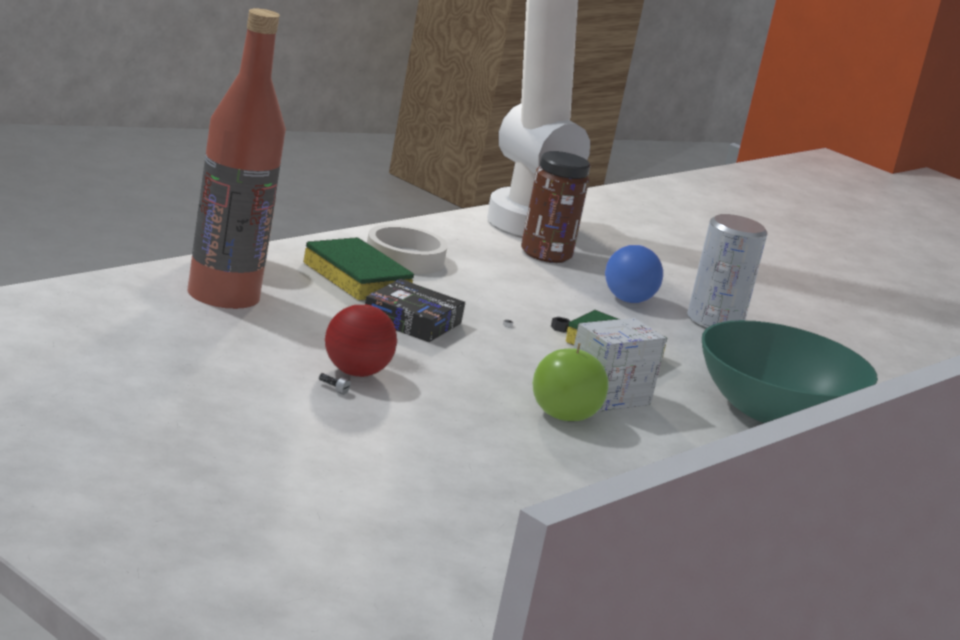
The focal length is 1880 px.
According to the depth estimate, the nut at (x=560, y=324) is 2.03 m from the camera.
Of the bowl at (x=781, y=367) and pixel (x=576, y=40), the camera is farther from pixel (x=576, y=40).
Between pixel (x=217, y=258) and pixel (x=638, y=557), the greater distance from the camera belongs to pixel (x=217, y=258).
